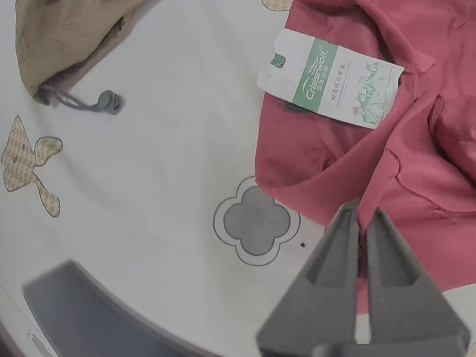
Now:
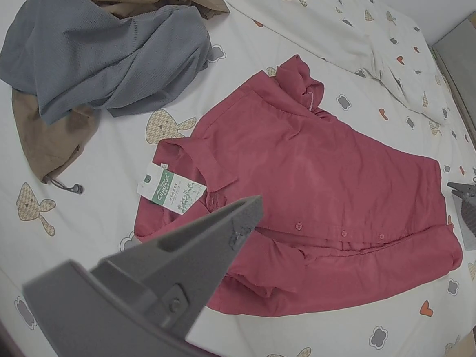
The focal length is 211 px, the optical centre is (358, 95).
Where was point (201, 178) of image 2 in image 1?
[390, 54]
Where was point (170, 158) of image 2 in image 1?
[317, 28]
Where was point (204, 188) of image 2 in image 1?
[399, 71]
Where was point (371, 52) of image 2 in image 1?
out of view
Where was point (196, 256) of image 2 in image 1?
on the gripper
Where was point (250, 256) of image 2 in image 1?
out of view
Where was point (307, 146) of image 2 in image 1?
out of view
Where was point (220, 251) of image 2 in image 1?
on the gripper
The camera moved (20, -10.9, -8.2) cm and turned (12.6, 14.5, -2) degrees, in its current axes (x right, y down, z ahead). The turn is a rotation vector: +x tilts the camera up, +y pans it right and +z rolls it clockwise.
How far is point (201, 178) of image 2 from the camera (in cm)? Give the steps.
Same point in image 1: (390, 54)
Lens distortion: too large to triangulate
Depth by eye ≈ 24.2 cm
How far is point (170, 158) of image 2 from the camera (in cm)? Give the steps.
Same point in image 1: (317, 28)
Lens distortion: too large to triangulate
Depth by eye ≈ 23.2 cm
